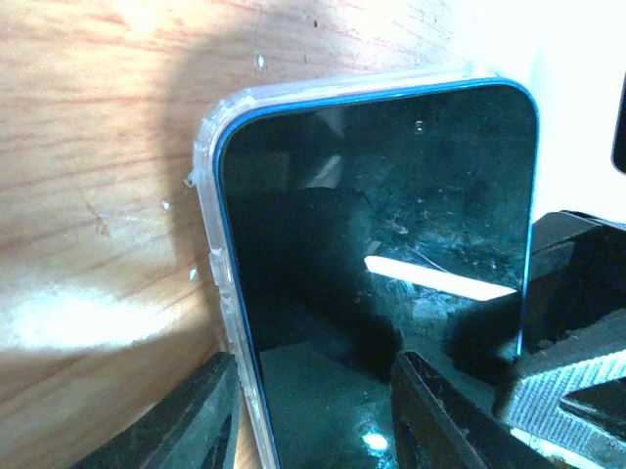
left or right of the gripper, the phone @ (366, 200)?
From what I can see, right.
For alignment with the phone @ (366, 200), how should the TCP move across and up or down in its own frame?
Move the gripper 11 millimeters to the right and 43 millimeters up.
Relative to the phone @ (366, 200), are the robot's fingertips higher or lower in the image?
In the image, the robot's fingertips appear lower than the phone @ (366, 200).
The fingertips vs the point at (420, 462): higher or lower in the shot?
The fingertips are higher in the shot.
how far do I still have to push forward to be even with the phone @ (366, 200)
Looks like 8 millimeters.
